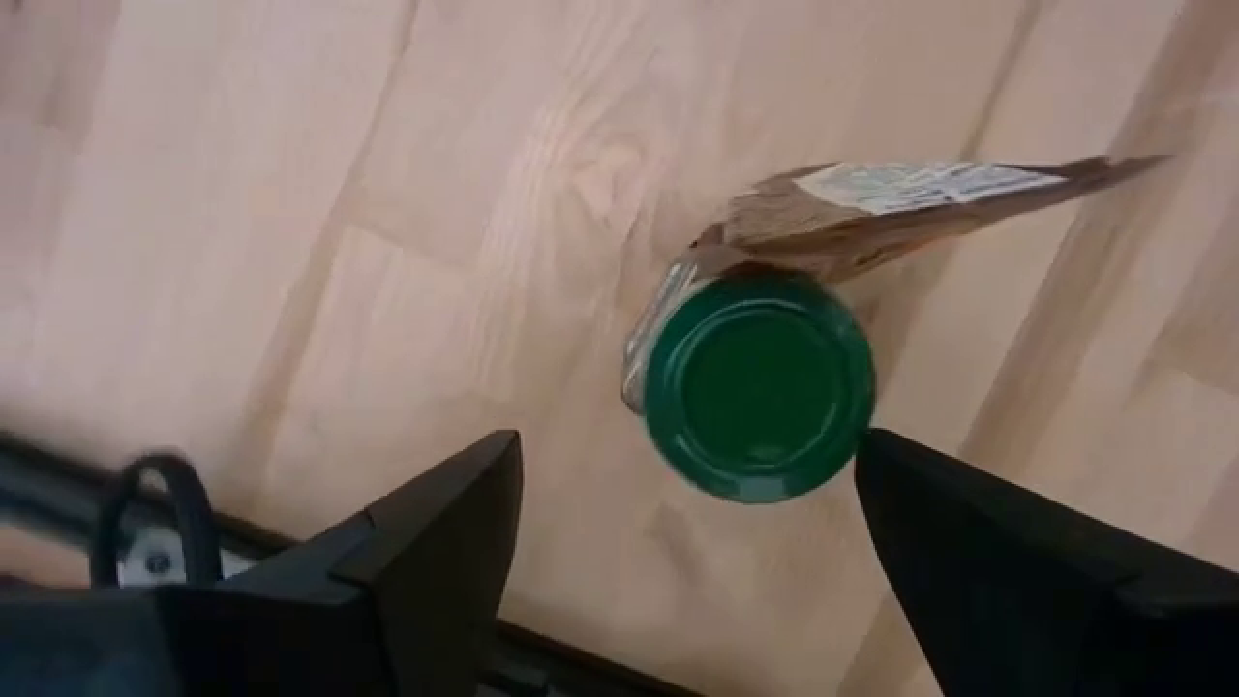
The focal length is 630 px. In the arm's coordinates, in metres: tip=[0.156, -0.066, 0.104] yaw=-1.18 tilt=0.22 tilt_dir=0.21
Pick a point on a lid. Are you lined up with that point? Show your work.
Lid: at (759, 378)
Where the gripper would land: (678, 454)
Error right in the picture ~ 0.015 m
Error up in the picture ~ 0.015 m
Picture right, in the arm's axes = (cos(yaw), sin(yaw)) = (cos(-1.18), sin(-1.18)) = (0.381, -0.925)
Picture up, in the arm's axes = (-sin(yaw), cos(yaw)) = (0.925, 0.381)
Move = error right * picture right + error up * picture up = 0.015 * (0.381, -0.925) + 0.015 * (0.925, 0.381) = (0.020, -0.008) m
Goal = tip + move = (0.156, -0.066) + (0.020, -0.008) = (0.176, -0.074) m
Length of the move = sqrt(0.020**2 + (-0.008)**2) = 0.022 m
Lined up (within 0.02 m)? 0.022 >= 0.02, so no
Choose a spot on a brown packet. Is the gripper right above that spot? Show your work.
Brown packet: at (827, 219)
Where the gripper would land: (678, 454)
Error right in the picture ~ 0.028 m
Error up in the picture ~ 0.042 m
Picture right, in the arm's axes = (cos(yaw), sin(yaw)) = (cos(-1.18), sin(-1.18)) = (0.381, -0.925)
Picture up, in the arm's axes = (-sin(yaw), cos(yaw)) = (0.925, 0.381)
Move = error right * picture right + error up * picture up = 0.028 * (0.381, -0.925) + 0.042 * (0.925, 0.381) = (0.050, -0.010) m
Goal = tip + move = (0.156, -0.066) + (0.050, -0.010) = (0.206, -0.076) m
Length of the move = sqrt(0.050**2 + (-0.010)**2) = 0.051 m
Lined up (within 0.02 m)? 0.051 >= 0.02, so no
